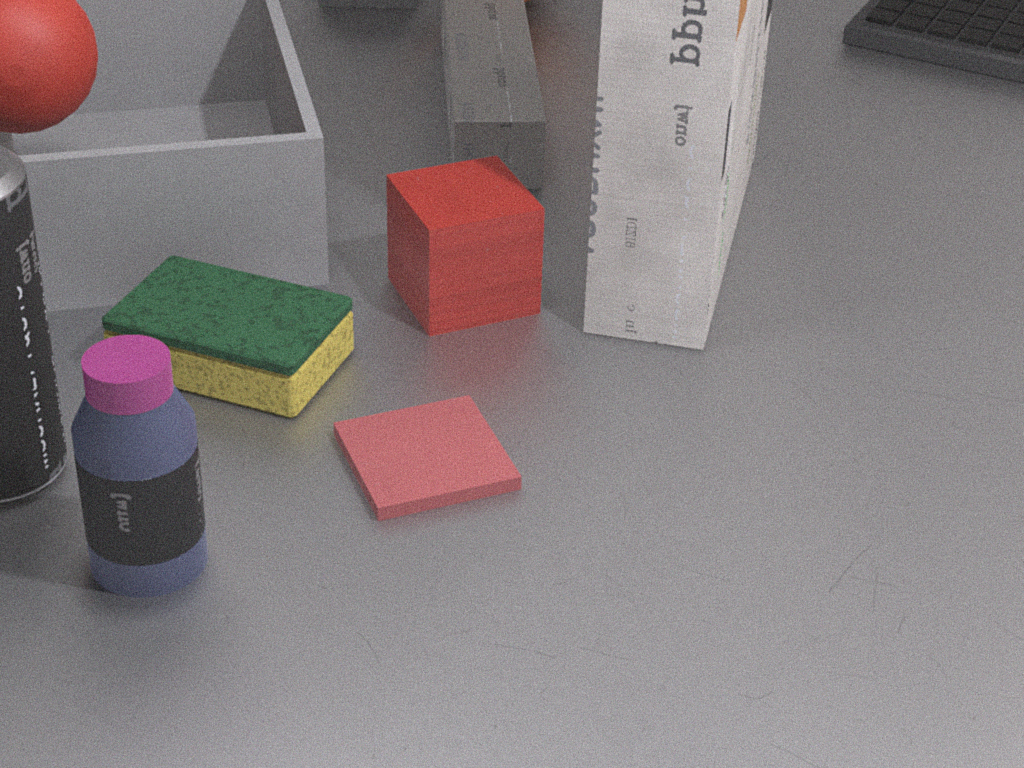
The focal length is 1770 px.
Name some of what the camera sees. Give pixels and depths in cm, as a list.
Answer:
- bottle (138, 470): 60.4 cm
- cube (464, 244): 76.4 cm

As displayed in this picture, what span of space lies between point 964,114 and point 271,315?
445mm

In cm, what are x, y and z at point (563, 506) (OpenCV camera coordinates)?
(2.0, 4.8, 68.6)

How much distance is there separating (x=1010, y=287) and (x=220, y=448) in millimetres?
379

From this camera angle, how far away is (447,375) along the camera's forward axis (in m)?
0.76

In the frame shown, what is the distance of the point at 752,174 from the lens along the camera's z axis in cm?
91.8

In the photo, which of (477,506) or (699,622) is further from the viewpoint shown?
(477,506)

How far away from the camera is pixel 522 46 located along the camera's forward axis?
949 millimetres

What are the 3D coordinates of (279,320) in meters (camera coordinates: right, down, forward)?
(-0.097, -0.027, 0.740)

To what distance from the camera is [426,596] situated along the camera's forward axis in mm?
641

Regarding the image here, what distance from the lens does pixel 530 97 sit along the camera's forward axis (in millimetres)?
897

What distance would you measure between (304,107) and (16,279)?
20.8 centimetres

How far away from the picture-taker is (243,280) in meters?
0.77

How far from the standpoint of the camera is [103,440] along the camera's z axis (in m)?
0.60

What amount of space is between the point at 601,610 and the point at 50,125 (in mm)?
365

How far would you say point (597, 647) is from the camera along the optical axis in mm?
621

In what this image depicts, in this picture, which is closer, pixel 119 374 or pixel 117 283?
pixel 119 374

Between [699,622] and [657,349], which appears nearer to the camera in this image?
[699,622]
